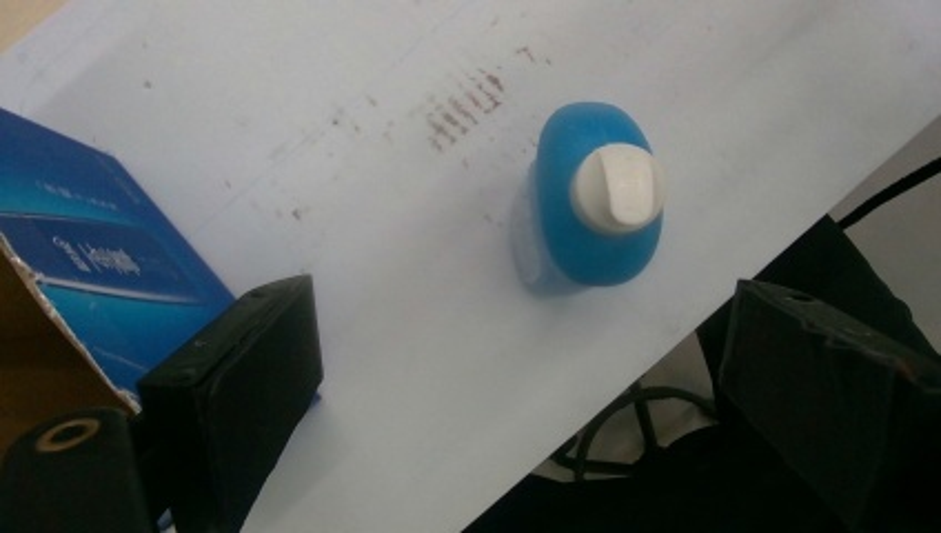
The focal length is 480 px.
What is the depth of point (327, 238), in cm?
36.1
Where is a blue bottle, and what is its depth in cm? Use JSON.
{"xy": [587, 220], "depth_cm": 17.6}
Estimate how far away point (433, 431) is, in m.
0.35
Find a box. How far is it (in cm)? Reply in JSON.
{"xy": [112, 292], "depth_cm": 23.5}
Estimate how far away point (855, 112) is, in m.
0.36
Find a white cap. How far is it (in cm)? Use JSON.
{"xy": [618, 174], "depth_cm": 16.6}
